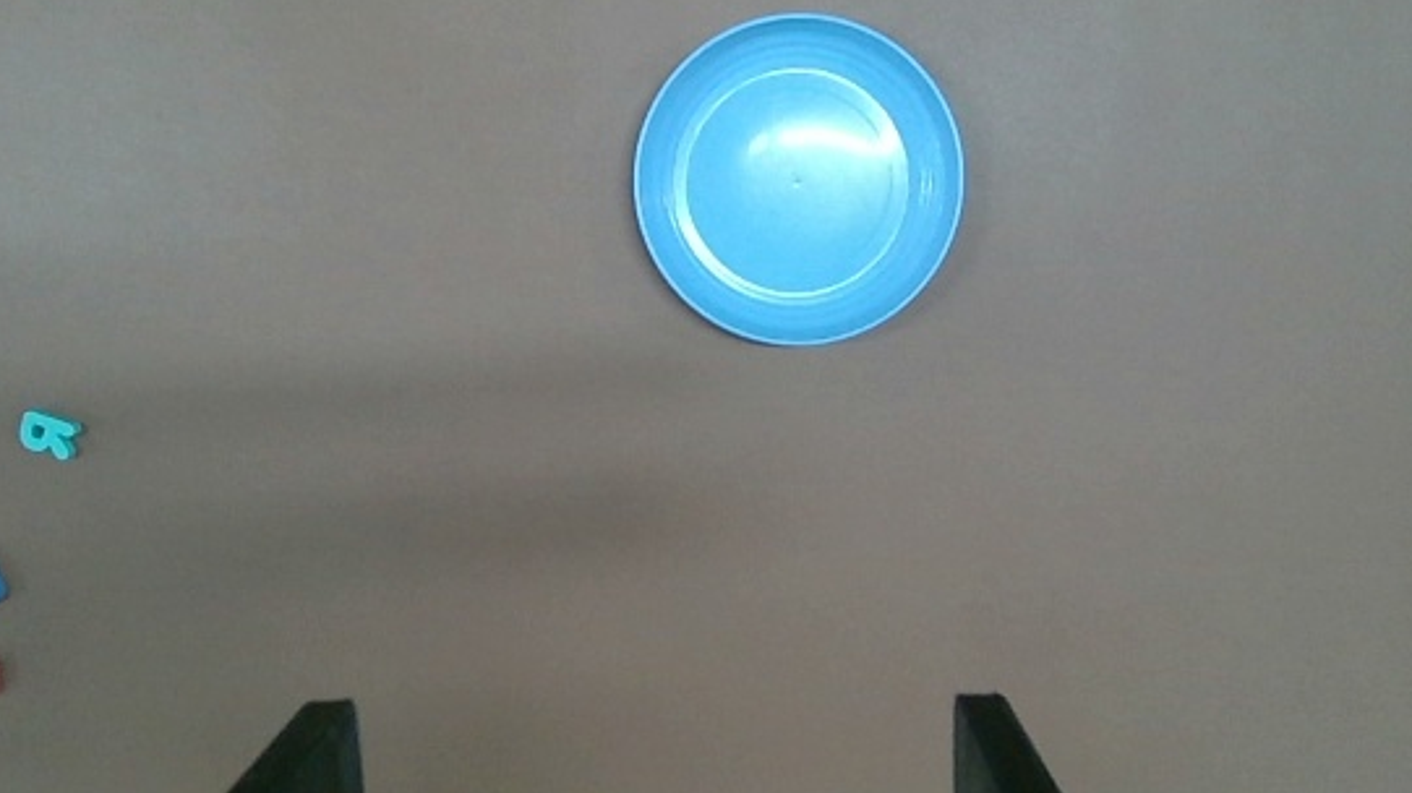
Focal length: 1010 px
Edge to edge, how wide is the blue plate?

7.7 inches

